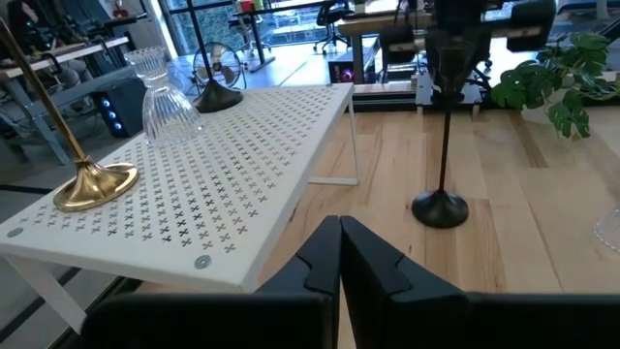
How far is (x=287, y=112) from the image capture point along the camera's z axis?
14.42 inches

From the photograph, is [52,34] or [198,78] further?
[198,78]

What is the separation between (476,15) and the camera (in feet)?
1.151

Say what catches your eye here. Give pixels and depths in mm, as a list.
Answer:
- platform (214, 184): 257 mm

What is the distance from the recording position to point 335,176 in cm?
53.0

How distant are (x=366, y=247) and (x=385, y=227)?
1.135ft

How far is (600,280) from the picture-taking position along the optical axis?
0.305 m

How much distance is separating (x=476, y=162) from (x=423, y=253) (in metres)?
0.220

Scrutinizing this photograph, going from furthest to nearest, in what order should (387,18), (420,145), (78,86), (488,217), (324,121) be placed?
(78,86) → (387,18) → (420,145) → (488,217) → (324,121)

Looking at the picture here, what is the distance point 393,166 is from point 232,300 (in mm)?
515

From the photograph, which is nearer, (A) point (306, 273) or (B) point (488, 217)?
(A) point (306, 273)

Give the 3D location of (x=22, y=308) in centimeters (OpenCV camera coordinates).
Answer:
(-139.9, 63.5, 150.4)

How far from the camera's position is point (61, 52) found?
300.3cm

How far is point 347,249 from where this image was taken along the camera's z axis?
0.280 ft

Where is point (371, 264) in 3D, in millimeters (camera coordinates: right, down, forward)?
(13, 19, 71)

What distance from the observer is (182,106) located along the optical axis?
344 millimetres

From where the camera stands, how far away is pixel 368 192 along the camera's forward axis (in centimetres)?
47.9

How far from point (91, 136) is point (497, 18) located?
161.84 inches
